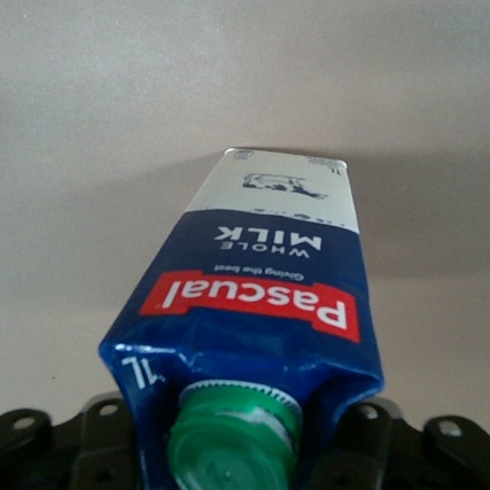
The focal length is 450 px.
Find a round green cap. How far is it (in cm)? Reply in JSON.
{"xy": [234, 437], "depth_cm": 9.4}
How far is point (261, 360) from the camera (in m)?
0.097
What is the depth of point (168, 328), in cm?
10.2
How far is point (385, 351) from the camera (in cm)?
31.5
